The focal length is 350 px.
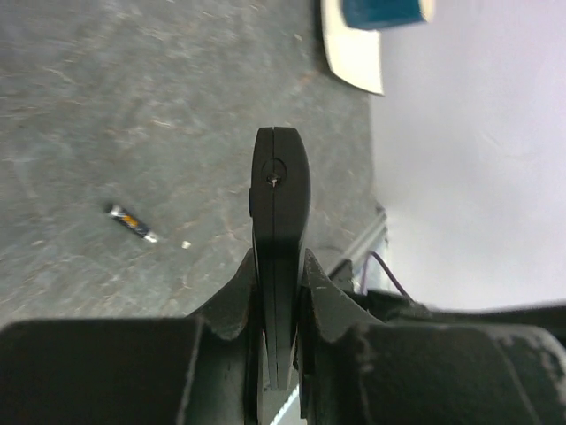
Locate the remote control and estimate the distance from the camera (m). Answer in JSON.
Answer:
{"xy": [281, 190], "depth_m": 0.078}

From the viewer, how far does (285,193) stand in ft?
0.256

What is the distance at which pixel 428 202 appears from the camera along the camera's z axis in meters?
0.687

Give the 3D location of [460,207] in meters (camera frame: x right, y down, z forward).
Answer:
(0.328, -0.011, 0.659)

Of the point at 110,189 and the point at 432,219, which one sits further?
the point at 432,219

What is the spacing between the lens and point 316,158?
0.479 metres

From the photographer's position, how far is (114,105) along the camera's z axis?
23.7 centimetres

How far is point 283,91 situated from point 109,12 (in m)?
0.209

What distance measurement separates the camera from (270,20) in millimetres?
373

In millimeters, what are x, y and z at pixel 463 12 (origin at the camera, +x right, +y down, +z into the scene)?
(280, -319, 547)

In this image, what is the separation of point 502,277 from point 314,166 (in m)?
0.466

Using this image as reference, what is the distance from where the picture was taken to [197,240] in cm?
30.9

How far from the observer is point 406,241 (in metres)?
0.742

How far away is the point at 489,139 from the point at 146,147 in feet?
1.863

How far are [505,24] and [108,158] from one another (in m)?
0.597

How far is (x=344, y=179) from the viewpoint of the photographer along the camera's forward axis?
0.563 m

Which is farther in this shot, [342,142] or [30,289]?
[342,142]

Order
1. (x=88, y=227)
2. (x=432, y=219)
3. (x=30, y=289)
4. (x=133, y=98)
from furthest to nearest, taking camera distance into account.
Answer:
(x=432, y=219) → (x=133, y=98) → (x=88, y=227) → (x=30, y=289)
